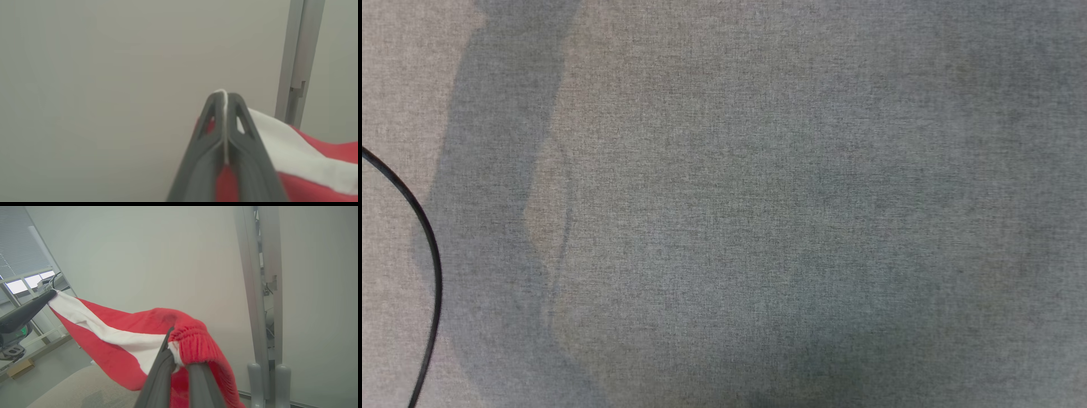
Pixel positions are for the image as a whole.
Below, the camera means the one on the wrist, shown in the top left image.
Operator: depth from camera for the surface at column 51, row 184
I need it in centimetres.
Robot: About 39.8 centimetres.
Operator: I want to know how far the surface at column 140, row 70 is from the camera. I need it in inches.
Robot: About 14.7 inches.
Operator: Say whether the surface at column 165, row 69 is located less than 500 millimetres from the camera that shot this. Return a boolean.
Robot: True
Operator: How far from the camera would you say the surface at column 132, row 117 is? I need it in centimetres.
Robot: About 39.6 centimetres.
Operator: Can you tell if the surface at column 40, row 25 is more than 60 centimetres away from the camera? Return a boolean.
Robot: False
